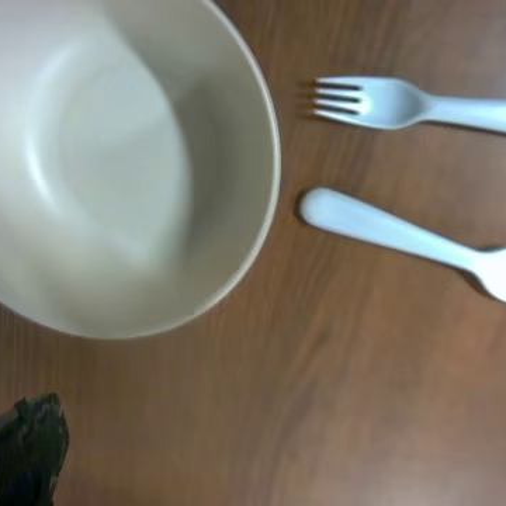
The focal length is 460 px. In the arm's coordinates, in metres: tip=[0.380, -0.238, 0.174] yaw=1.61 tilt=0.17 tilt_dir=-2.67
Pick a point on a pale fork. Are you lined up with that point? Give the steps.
Pale fork: pixel (383, 104)
Going straight down, the gripper lands at: (303, 229)
Offset right in the image ≈ 0.041 m
Offset up in the image ≈ 0.068 m
Image right, in the arm's axes = (cos(yaw), sin(yaw)) = (cos(1.61), sin(1.61)) = (-0.039, 0.999)
Image up, in the arm's axes = (-sin(yaw), cos(yaw)) = (-0.999, -0.039)
Move = offset right × image right + offset up × image up = 0.041 × (-0.039, 0.999) + 0.068 × (-0.999, -0.039) = (-0.070, 0.038) m
New position = tip + move = (0.380, -0.238) + (-0.070, 0.038) = (0.310, -0.200) m
Length of the move = √((-0.070)² + 0.038²) = 0.080 m
Lined up (within 0.02 m)? 0.080 ≥ 0.02, so no
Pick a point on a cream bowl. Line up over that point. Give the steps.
Cream bowl: pixel (89, 128)
Going straight down, the gripper lands at: (303, 229)
Offset right in the image ≈ -0.122 m
Offset up in the image ≈ 0.056 m
Image right, in the arm's axes = (cos(yaw), sin(yaw)) = (cos(1.61), sin(1.61)) = (-0.039, 0.999)
Image up, in the arm's axes = (-sin(yaw), cos(yaw)) = (-0.999, -0.039)
Move = offset right × image right + offset up × image up = -0.122 × (-0.039, 0.999) + 0.056 × (-0.999, -0.039) = (-0.051, -0.124) m
New position = tip + move = (0.380, -0.238) + (-0.051, -0.124) = (0.329, -0.362) m
Length of the move = √((-0.051)² + (-0.124)²) = 0.134 m
Lined up already (within 0.02 m)? 0.134 ≥ 0.02, so no
